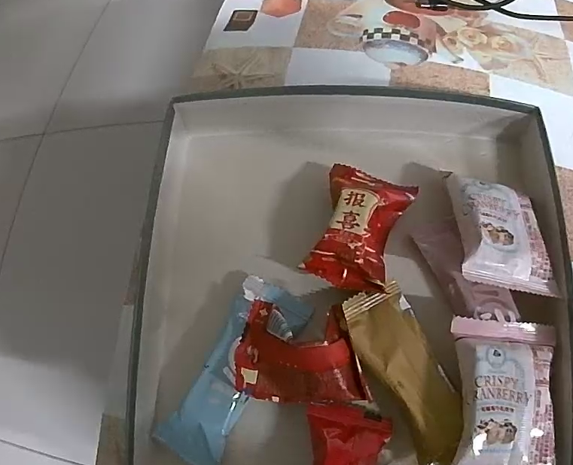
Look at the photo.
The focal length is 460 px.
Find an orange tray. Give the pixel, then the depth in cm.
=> orange tray not found
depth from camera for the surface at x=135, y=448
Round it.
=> about 19 centimetres
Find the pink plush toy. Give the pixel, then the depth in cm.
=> pink plush toy not found
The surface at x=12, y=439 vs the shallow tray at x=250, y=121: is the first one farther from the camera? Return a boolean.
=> true
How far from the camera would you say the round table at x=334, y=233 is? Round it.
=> not visible
